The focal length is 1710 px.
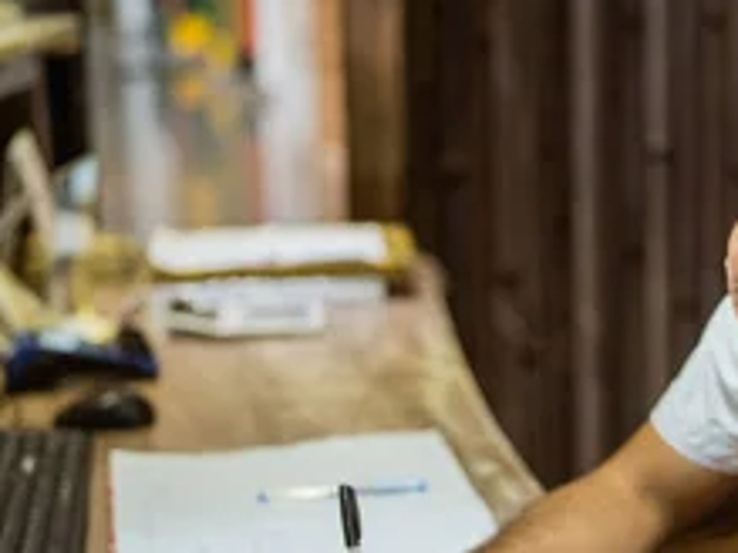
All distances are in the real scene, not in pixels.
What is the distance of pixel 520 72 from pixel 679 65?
0.33 meters

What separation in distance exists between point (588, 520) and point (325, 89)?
6.75m

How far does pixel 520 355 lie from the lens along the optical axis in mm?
3578

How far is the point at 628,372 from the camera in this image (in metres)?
3.65

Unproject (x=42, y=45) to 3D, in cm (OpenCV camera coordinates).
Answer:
(-56, -40, 304)

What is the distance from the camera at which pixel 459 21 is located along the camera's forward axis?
11.1 ft

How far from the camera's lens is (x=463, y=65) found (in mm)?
3399

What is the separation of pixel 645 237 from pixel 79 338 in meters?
1.55

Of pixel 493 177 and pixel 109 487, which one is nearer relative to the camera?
pixel 109 487

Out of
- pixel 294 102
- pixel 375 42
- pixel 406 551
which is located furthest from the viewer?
pixel 294 102

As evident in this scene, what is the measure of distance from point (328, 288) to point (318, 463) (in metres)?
0.94

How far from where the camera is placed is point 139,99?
12.4 meters

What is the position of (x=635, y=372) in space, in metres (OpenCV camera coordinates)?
(0.57, 0.21, 3.65)

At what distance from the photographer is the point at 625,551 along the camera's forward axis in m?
1.47

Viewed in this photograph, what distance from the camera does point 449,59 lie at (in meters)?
3.39

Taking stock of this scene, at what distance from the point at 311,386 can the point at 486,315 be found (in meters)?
1.29

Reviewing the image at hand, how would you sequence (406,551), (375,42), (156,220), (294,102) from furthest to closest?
1. (294,102)
2. (156,220)
3. (375,42)
4. (406,551)

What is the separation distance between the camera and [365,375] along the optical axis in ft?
7.57

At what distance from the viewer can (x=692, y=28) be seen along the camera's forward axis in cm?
345

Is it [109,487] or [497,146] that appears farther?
[497,146]

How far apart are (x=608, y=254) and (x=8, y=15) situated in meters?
1.28

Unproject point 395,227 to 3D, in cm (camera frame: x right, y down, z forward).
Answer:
(5, -9, 324)

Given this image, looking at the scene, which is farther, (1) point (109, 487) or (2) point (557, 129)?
(2) point (557, 129)
